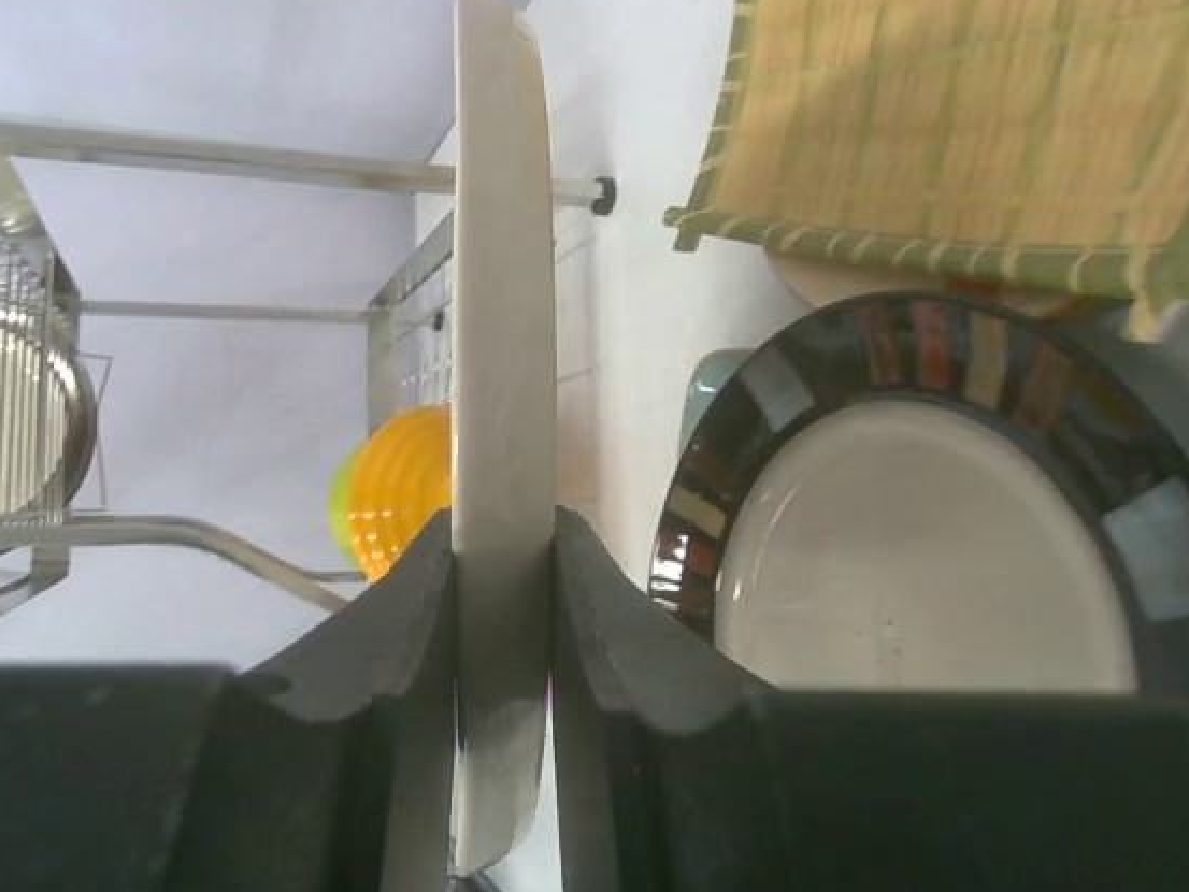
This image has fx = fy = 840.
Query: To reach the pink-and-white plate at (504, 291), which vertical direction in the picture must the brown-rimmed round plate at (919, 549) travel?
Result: up
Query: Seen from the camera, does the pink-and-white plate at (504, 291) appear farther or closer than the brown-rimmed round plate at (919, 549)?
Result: closer
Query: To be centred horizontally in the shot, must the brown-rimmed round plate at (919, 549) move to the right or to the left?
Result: left
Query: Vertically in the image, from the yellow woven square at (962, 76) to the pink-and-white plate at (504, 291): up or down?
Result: down
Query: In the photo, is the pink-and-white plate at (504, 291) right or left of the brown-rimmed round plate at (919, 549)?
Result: left
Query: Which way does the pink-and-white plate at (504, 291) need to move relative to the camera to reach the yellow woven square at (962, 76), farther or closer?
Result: farther
